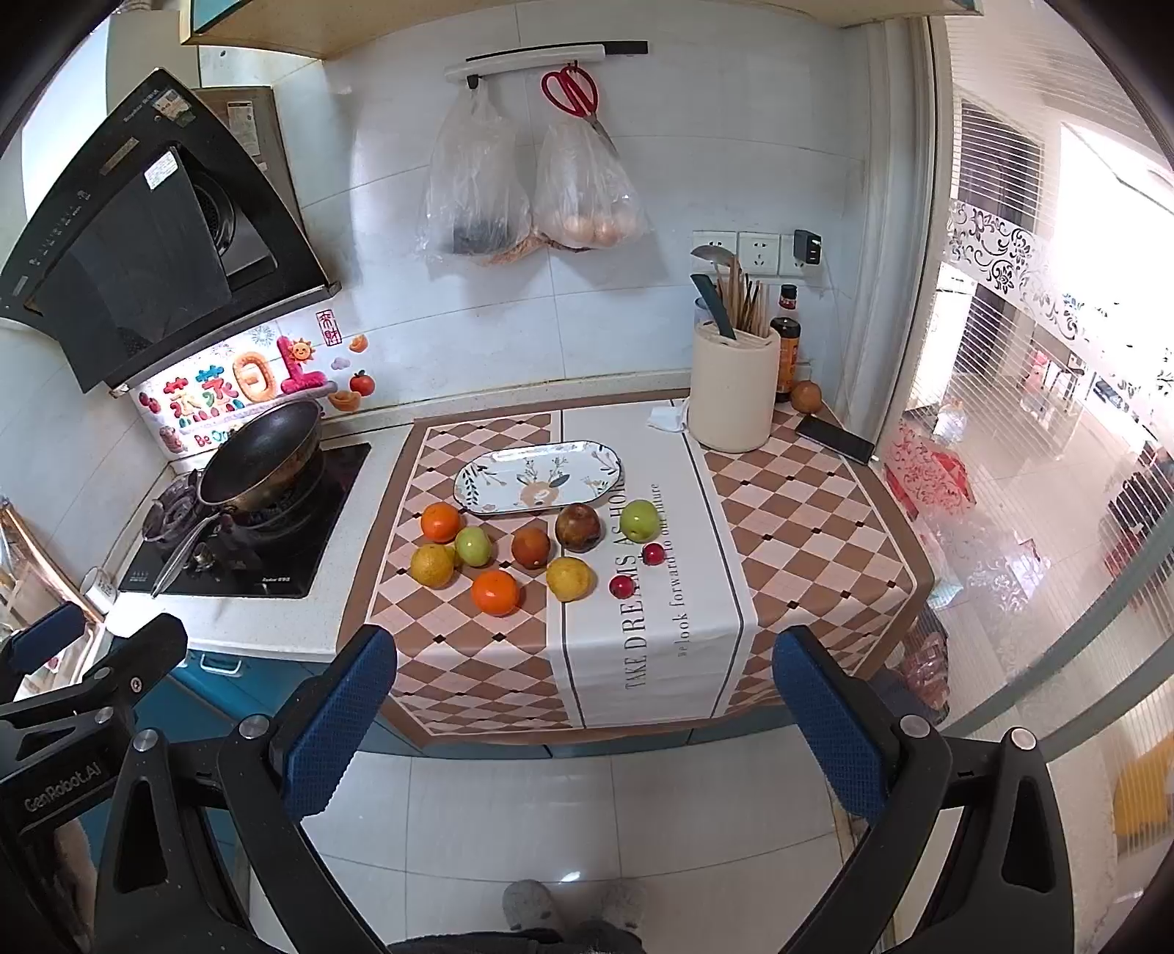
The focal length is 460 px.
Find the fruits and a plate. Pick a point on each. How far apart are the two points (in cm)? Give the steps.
Fruits: pixel (514, 547), depth ≈ 61.8 cm
Plate: pixel (478, 481), depth ≈ 77.1 cm
Offset across the image ≈ 13.0 cm
Depth offset = 77.1 - 61.8 = 15.3 cm
Total distance = √(offset across the image² + depth offset²) = √(13.0² + 15.3²) = 20.1 cm
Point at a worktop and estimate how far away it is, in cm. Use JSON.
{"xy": [646, 617], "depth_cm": 56.1}
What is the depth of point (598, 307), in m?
0.819
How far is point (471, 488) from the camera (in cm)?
75.7
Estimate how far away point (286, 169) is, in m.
0.524
